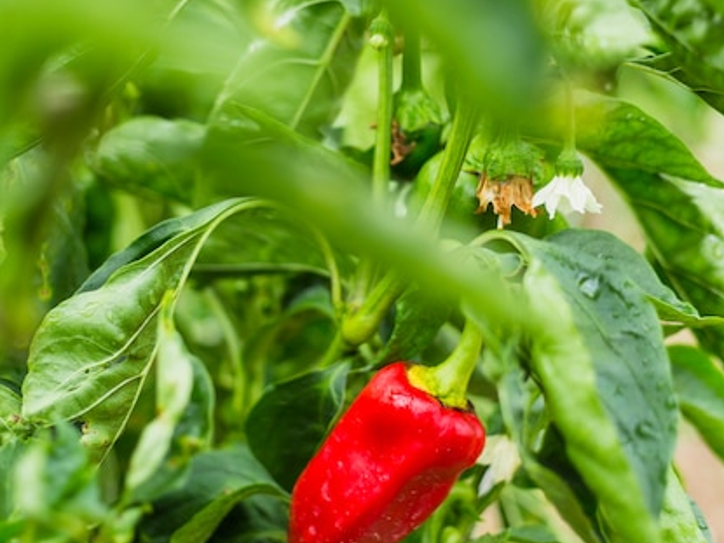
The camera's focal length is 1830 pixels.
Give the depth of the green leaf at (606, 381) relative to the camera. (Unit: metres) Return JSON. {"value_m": 0.562}
